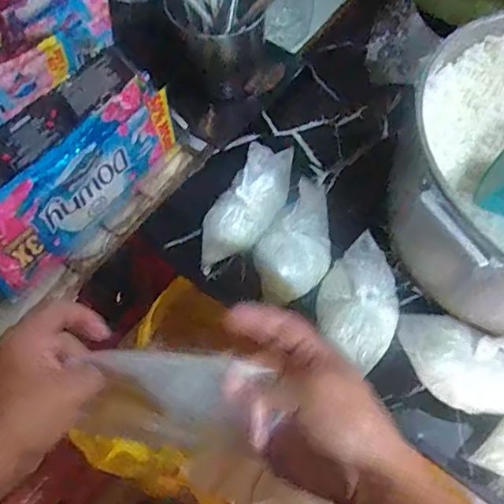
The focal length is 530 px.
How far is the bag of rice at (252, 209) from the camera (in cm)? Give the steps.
Edges: (287, 148), (207, 276)
Actual size ≈ 16.4 cm
Size in pixels = √((287 - 207)² + (276 - 148)²) = 151 px
Distance from the camera = focal length × actual size / size in pixels = 530 × 16.4 / 151 = 57.6 cm
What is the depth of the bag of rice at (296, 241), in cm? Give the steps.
Edges: (326, 204), (262, 299)
Actual size ≈ 12.1 cm
Size in pixels = √((326 - 262)² + (299 - 204)²) = 115 px
Distance from the camera = focal length × actual size / size in pixels = 530 × 12.1 / 115 = 55.8 cm
